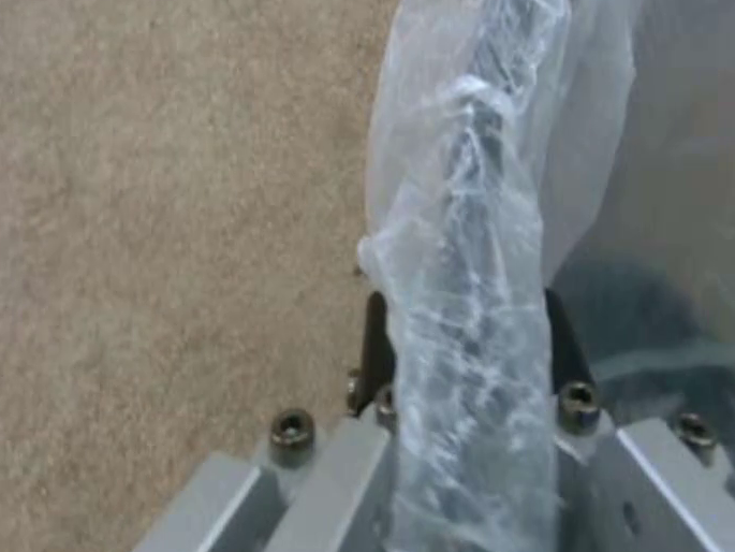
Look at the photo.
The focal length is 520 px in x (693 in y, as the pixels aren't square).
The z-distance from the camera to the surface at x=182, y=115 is 0.338 m.
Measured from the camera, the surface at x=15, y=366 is 0.314 m away.
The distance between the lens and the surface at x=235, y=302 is 0.311 m.
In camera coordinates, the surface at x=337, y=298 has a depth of 0.308 m.
